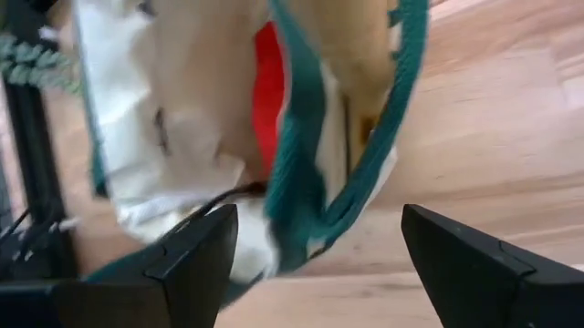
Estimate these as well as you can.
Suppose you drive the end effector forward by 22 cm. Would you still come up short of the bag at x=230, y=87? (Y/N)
N

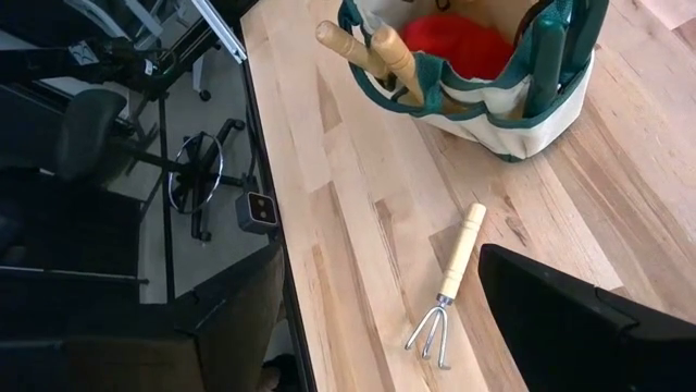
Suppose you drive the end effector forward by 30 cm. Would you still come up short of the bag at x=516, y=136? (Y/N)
N

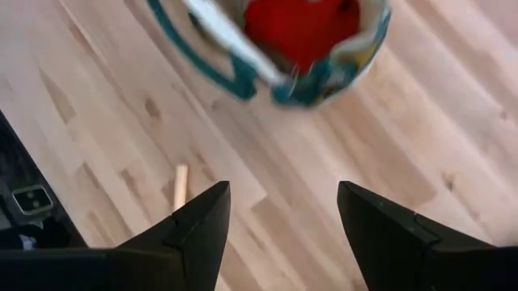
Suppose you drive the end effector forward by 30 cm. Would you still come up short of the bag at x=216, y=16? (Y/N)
N

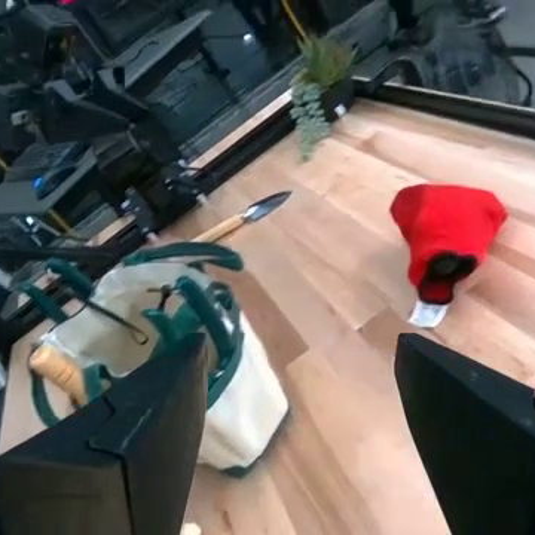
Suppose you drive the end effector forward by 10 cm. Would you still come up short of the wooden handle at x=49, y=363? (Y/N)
Y

